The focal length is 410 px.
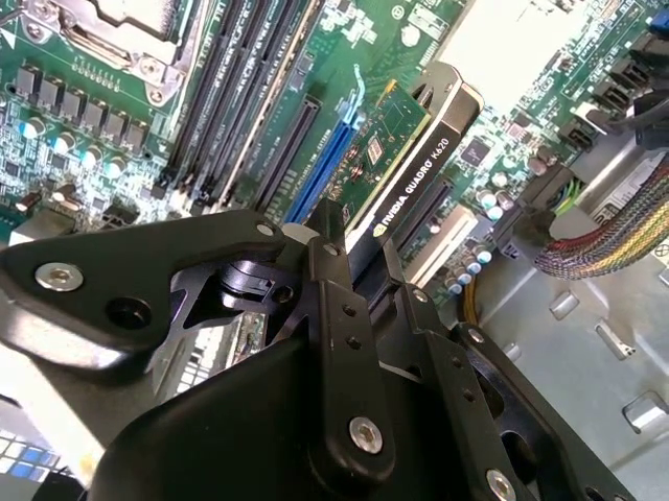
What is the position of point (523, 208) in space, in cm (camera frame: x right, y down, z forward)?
(10.0, -2.2, 21.7)

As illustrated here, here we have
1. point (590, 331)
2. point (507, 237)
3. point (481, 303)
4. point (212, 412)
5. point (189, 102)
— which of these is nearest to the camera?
point (212, 412)

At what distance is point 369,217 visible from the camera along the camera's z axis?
127 millimetres

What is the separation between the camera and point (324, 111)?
20.4 centimetres

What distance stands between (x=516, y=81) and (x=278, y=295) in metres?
0.159

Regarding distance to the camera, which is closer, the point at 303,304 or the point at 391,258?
the point at 303,304

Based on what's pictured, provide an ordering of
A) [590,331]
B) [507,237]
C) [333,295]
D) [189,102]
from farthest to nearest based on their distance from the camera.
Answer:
[507,237] > [189,102] > [590,331] > [333,295]

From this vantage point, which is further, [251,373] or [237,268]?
[237,268]

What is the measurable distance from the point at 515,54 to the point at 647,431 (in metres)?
0.162

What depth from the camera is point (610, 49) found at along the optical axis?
19.1cm

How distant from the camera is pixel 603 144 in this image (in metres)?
0.204

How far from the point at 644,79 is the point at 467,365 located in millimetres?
182

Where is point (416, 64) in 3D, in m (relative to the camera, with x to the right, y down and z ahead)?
(0.039, -0.087, 0.193)

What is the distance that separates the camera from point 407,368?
0.098 metres

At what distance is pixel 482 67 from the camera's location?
7.52 inches

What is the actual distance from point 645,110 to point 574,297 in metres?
0.087

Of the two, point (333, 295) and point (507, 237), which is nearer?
point (333, 295)

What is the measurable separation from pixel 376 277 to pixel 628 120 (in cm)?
13.9

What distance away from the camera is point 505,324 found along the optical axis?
0.224 m

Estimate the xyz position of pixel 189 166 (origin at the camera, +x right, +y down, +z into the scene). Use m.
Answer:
(-0.074, -0.043, 0.213)

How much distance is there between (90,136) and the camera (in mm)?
209

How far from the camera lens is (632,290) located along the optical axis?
169 millimetres

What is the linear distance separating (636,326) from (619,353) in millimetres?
13
